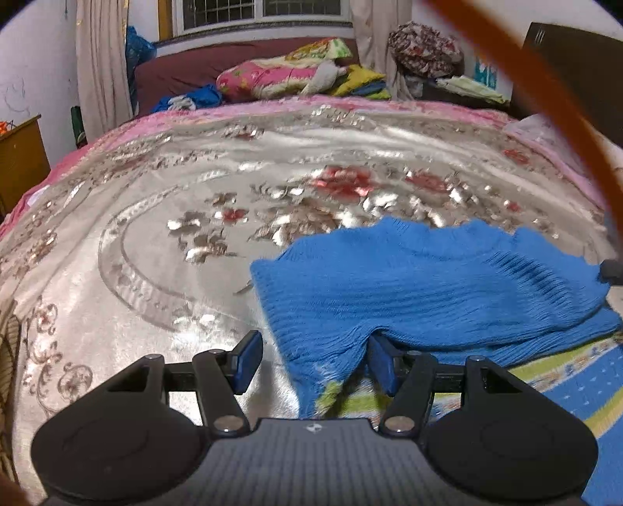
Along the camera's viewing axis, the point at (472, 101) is 112.5 centimetres out.
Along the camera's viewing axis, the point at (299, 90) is 129.3 centimetres out.
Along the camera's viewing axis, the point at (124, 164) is 49.8 centimetres out.
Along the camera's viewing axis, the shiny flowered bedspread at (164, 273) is 23.1 centimetres out.
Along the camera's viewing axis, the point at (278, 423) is 6.1 centimetres out.
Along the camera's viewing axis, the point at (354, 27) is 141.6 centimetres out.
